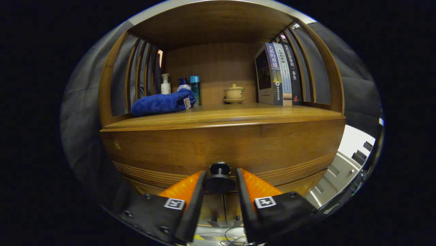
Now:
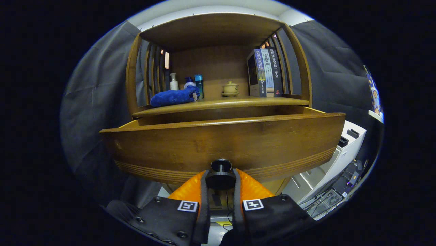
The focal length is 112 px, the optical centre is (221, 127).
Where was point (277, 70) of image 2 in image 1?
[294, 71]
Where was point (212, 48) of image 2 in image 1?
[213, 45]
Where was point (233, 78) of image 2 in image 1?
[237, 80]
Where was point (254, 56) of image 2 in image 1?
[265, 52]
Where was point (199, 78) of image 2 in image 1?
[196, 79]
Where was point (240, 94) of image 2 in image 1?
[246, 100]
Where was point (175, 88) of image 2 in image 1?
[166, 92]
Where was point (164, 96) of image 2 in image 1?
[146, 102]
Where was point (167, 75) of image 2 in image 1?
[157, 76]
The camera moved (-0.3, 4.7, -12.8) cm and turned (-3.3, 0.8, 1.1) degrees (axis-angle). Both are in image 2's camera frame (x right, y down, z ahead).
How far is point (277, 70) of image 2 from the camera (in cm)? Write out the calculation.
In image 1: (294, 71)
Lens distortion: too large to triangulate
Depth by eye ≈ 39.7 cm
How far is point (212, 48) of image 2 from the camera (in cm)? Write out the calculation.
In image 1: (213, 45)
Lens distortion: too large to triangulate
Depth by eye ≈ 54.5 cm
